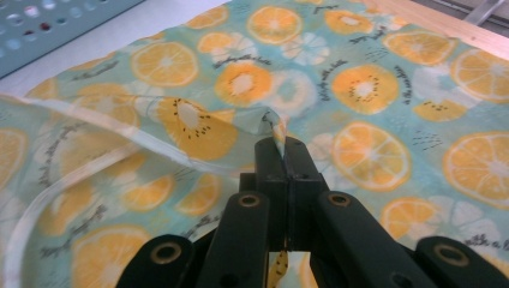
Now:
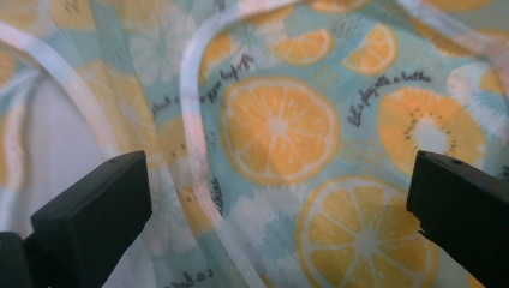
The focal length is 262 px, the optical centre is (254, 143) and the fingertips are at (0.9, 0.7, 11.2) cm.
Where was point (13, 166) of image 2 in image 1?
out of view
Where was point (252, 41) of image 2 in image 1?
[109, 192]
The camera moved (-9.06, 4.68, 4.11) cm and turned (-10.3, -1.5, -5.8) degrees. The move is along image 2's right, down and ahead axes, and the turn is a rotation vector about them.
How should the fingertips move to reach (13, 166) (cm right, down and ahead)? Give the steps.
Match in image 1: out of view, so can't triangulate
Depth ≈ 12.1 cm
Right of the camera = (x − centre x) × depth ÷ focal length = (13 − 254) × 12.1 ÷ 262 = -11.1 cm
Down from the camera = (y − centre y) × depth ÷ focal length = (166 − 143) × 12.1 ÷ 262 = 1.1 cm
Offset = (right, down, depth) − fingertips = (-11.1, 1.1, 12.1) − (0.9, 0.7, 11.2) = (-12.0, 0.4, 0.9) cm
Between the fingers? no
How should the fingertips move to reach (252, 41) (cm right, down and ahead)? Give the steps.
Match in image 1: (109, 192)
Lens distortion: small
With the camera's turn undone = (109, 192) rotated by (10.3, 1.5, 5.8) degrees = (118, 130)
Parallax in x = 118 − 252 = -134 px
Pixels from centre = 118 − 254 = -136 px
Depth = (focal length × move right − pixels from centre × move ahead) ÷ parallax = (262 × (-9.06) − (-136) × 4.11) ÷ (-134) = (-2373.72 − (-558.96)) ÷ (-134) = -1814.76 ÷ (-134) = 13.5 cm
Right of the camera = (x − centre x) × depth ÷ focal length = (252 − 254) × 13.5 ÷ 262 = -0.1 cm
Down from the camera = (y − centre y) × depth ÷ focal length = (41 − 143) × 13.5 ÷ 262 = -5.3 cm
Offset = (right, down, depth) − fingertips = (-0.1, -5.3, 13.5) − (0.9, 0.7, 11.2) = (-1.0, -6.0, 2.3) cm
Between the fingers? no
